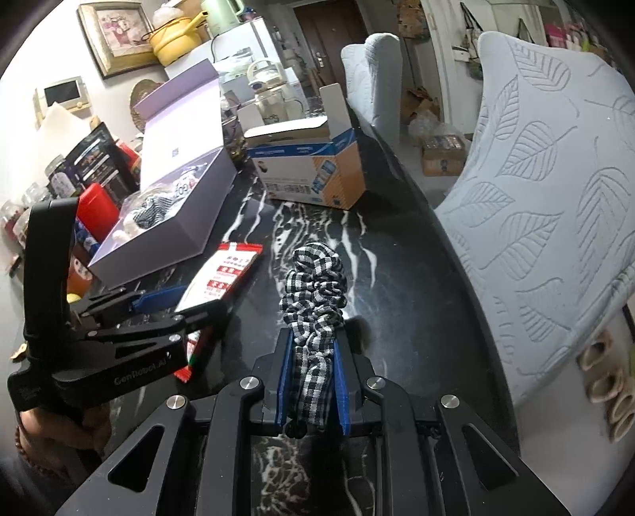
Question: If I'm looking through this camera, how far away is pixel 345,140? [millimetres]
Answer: The camera is 192 millimetres from pixel 345,140.

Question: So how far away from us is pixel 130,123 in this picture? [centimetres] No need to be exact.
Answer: Roughly 63 centimetres.

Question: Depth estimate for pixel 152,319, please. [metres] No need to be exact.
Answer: Depth: 0.21 metres.

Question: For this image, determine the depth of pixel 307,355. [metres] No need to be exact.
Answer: Somewhere near 0.11 metres.

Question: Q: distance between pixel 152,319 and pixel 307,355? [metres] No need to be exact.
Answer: 0.20 metres or so.

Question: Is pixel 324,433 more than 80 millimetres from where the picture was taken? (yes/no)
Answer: Yes

